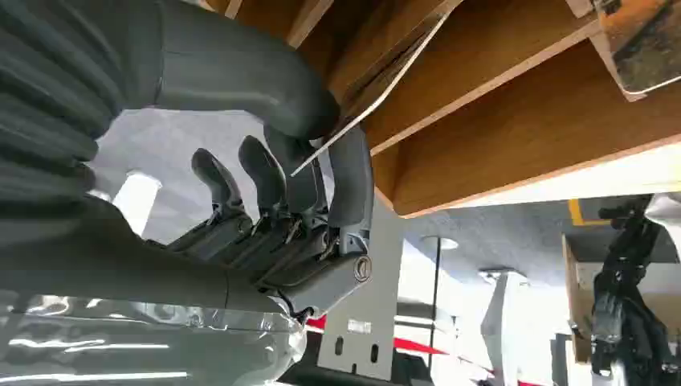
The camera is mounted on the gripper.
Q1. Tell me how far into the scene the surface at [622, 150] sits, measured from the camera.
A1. 94 millimeters.

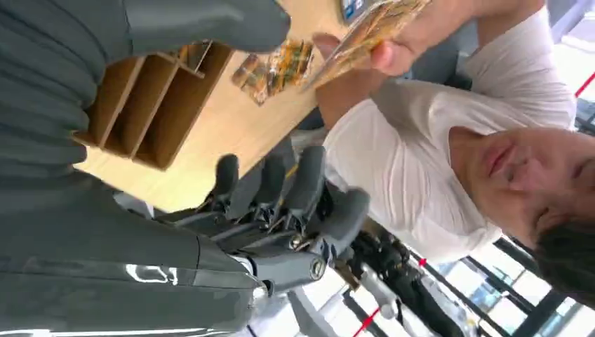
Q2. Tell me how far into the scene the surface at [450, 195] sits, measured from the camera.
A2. 468 millimeters.

